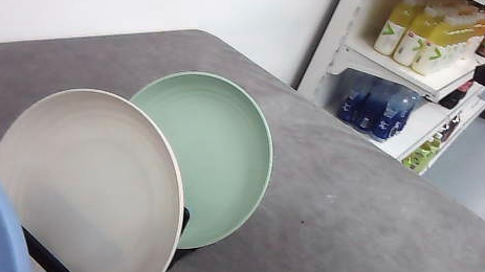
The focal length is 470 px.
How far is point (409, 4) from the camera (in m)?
1.613
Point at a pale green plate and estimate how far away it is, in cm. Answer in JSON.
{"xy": [214, 126], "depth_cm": 56.4}
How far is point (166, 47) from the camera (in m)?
1.010
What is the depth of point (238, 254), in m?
0.593
